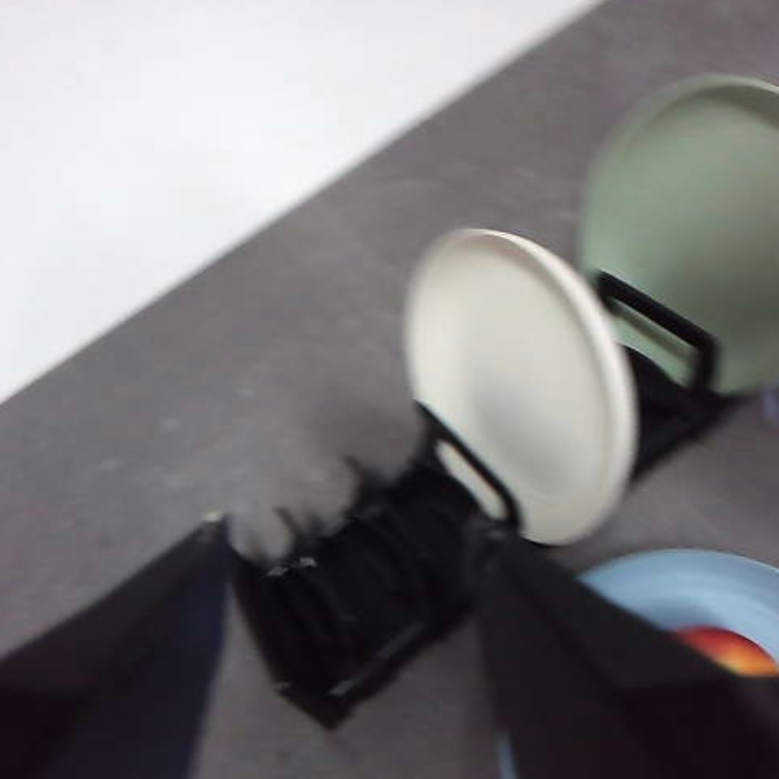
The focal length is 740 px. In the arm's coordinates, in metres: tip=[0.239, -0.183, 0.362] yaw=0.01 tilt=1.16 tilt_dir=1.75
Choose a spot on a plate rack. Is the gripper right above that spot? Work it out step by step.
Plate rack: pixel (362, 591)
Spot straight below the gripper: below the image
Offset right in the image ~ -0.116 m
Offset up in the image ~ 0.179 m
Image right, in the arm's axes = (cos(yaw), sin(yaw)) = (cos(0.01), sin(0.01)) = (1.000, 0.010)
Image up, in the arm's axes = (-sin(yaw), cos(yaw)) = (-0.010, 1.000)
Move = offset right * image right + offset up * image up = -0.116 * (1.000, 0.010) + 0.179 * (-0.010, 1.000) = (-0.118, 0.178) m
Goal = tip + move = (0.239, -0.183) + (-0.118, 0.178) = (0.121, -0.005) m
Length of the move = sqrt((-0.118)**2 + 0.178**2) = 0.214 m
Lined up (within 0.02 m)? 0.214 >= 0.02, so no
